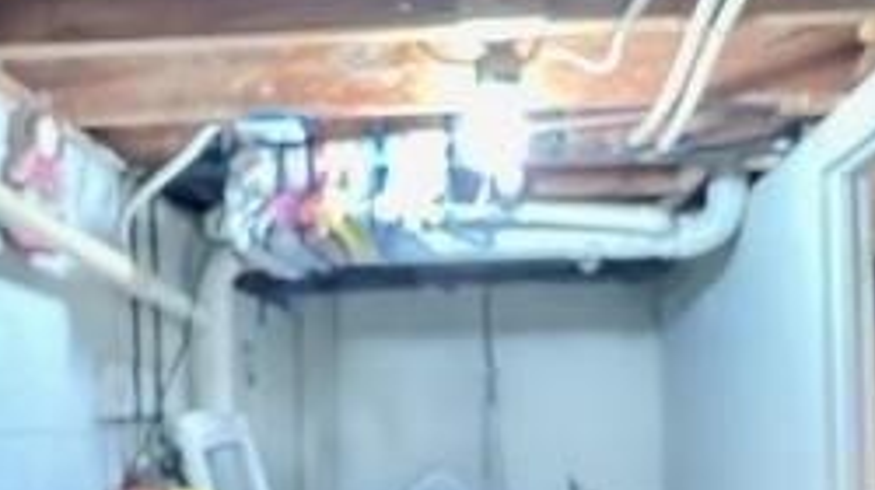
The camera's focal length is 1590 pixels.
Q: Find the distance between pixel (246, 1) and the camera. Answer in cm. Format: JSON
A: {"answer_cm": 231.3}
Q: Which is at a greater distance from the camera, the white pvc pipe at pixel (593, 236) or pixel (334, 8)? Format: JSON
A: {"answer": "white pvc pipe at pixel (593, 236)"}
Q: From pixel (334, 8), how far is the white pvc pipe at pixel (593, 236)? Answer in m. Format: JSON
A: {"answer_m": 1.752}
